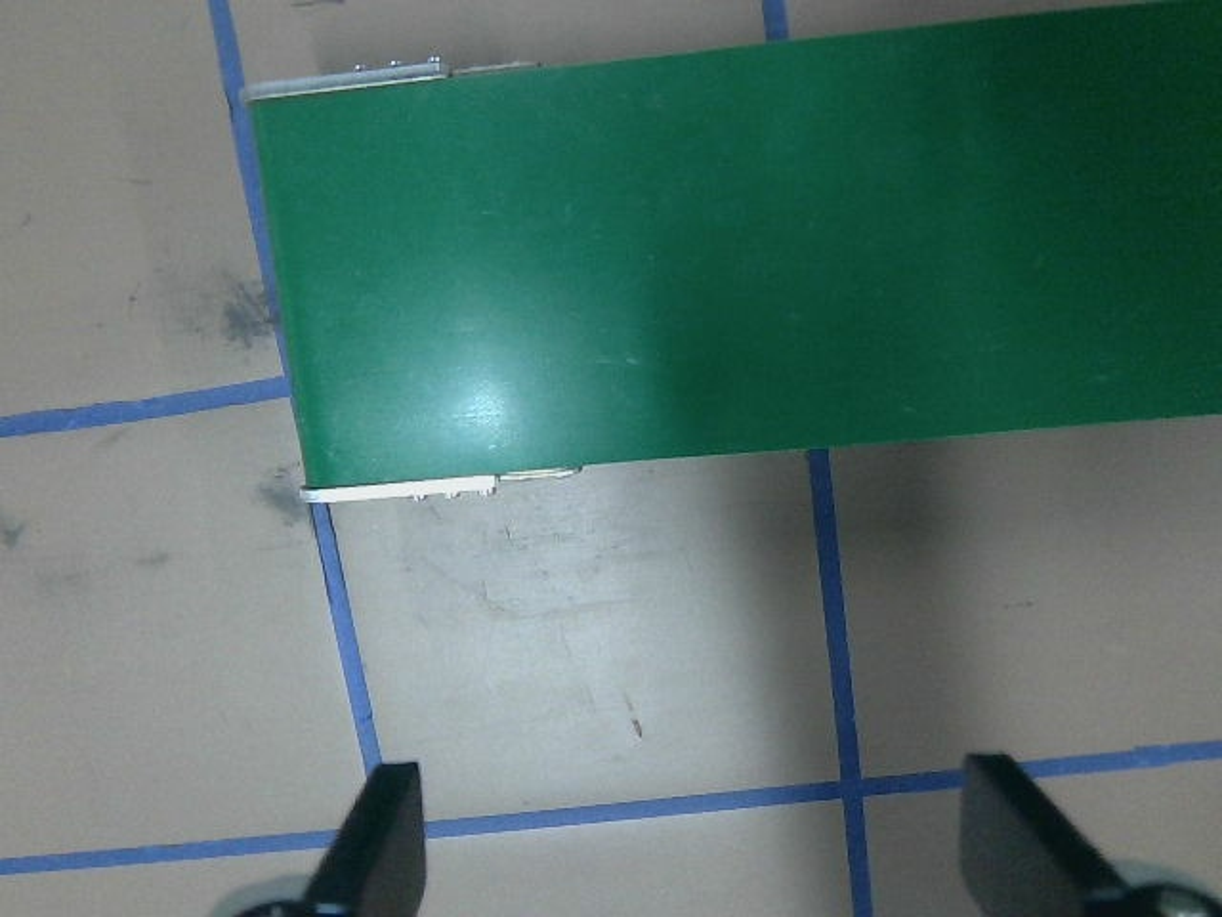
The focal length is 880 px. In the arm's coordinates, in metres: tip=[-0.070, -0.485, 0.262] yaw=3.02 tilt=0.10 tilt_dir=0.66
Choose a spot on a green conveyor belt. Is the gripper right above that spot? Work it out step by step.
Green conveyor belt: pixel (944, 230)
Where the gripper would land: (680, 485)
Offset right in the picture ≈ 0.098 m
Offset up in the picture ≈ 0.113 m
Picture right, in the arm's axes = (cos(yaw), sin(yaw)) = (cos(3.02), sin(3.02)) = (-0.993, 0.121)
Picture up, in the arm's axes = (-sin(yaw), cos(yaw)) = (-0.121, -0.993)
Move = offset right × picture right + offset up × picture up = 0.098 × (-0.993, 0.121) + 0.113 × (-0.121, -0.993) = (-0.111, -0.100) m
Goal = tip + move = (-0.070, -0.485) + (-0.111, -0.100) = (-0.181, -0.585) m
Distance to move = √((-0.111)² + (-0.100)²) = 0.149 m
Lined up (within 0.02 m)? 0.149 ≥ 0.02, so no
